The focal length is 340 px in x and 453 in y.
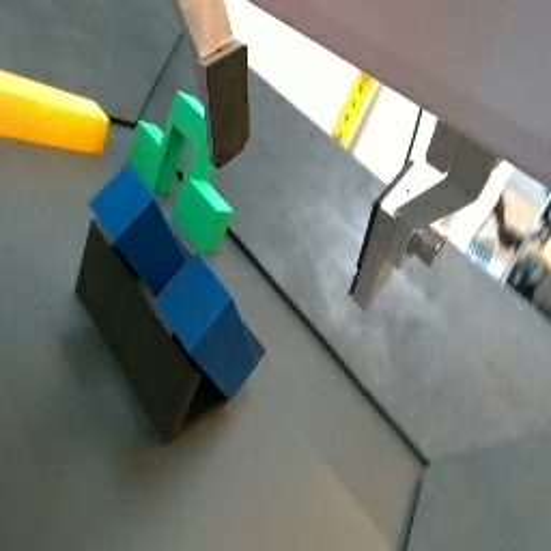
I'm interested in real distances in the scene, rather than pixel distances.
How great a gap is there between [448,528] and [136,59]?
0.613m

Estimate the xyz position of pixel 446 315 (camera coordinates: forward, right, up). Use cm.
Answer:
(40.4, 21.4, -3.4)

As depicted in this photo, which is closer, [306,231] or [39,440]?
[39,440]

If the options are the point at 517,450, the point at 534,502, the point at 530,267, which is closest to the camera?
the point at 534,502

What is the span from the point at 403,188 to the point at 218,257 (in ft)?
1.074

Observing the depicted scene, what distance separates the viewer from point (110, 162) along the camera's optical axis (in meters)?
0.421

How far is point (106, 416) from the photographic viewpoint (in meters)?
0.201

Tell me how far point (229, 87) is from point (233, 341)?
4.16 inches

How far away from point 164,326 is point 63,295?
97 millimetres

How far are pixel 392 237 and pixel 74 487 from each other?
0.174 m

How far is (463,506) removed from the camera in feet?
0.910

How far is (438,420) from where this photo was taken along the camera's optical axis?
36.2cm

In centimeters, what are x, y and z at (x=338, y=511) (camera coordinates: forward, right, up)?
(24.9, 5.2, -13.0)

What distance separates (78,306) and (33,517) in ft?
0.389

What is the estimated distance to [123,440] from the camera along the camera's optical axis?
0.647 ft

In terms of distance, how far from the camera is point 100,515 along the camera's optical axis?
16.6cm

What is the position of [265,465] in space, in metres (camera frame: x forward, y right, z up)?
(0.241, -0.002, -0.101)

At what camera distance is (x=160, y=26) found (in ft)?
1.910

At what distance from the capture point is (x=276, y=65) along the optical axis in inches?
24.63

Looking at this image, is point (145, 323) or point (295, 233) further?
point (295, 233)

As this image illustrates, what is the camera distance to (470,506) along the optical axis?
276mm

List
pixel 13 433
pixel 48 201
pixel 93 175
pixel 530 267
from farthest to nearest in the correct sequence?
pixel 530 267 → pixel 93 175 → pixel 48 201 → pixel 13 433

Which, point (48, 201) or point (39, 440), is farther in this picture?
point (48, 201)
